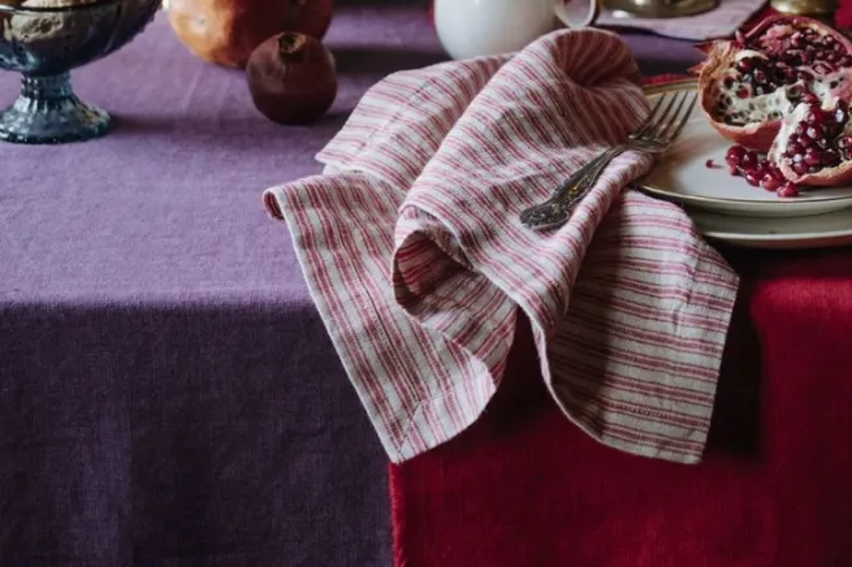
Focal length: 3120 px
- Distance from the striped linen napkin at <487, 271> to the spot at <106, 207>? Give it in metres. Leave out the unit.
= 0.27
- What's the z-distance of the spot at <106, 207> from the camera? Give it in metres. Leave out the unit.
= 1.79
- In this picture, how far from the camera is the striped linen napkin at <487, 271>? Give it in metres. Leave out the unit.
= 1.65
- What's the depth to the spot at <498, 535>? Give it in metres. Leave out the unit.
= 1.65
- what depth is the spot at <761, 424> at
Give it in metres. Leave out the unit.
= 1.66
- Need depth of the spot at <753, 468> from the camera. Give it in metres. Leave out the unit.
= 1.66
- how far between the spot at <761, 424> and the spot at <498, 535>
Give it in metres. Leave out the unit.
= 0.15
